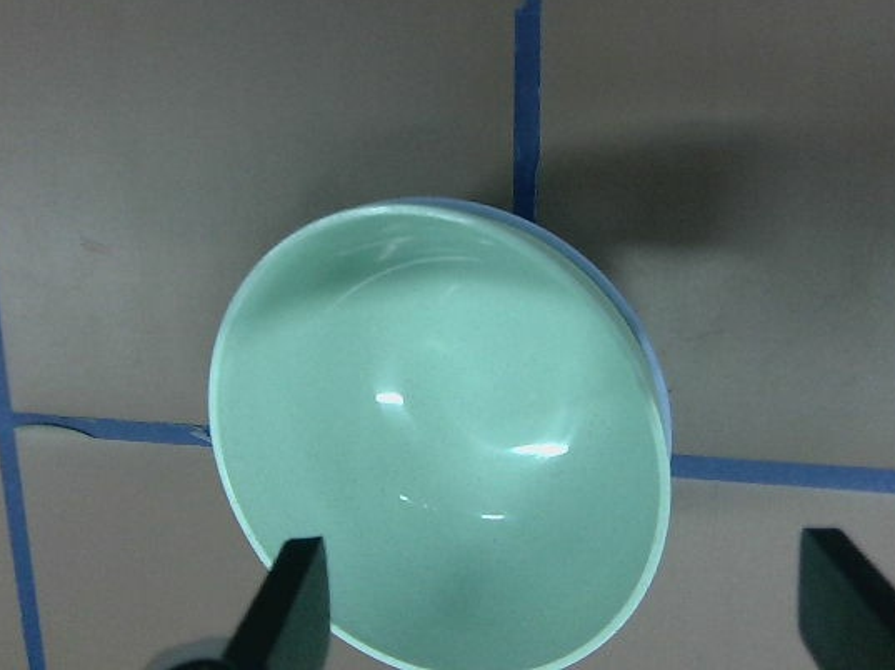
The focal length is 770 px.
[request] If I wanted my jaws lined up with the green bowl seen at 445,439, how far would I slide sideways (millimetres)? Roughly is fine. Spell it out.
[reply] left by thirty-three millimetres
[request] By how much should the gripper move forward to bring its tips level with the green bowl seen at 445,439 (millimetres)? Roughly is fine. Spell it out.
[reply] one hundred forty millimetres
